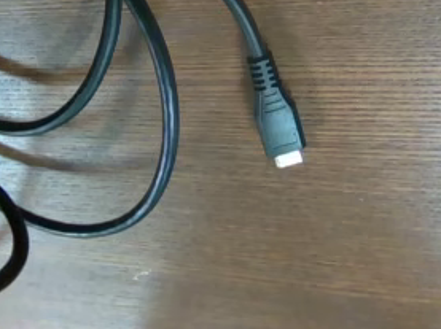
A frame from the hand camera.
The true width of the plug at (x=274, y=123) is 0.014 m.
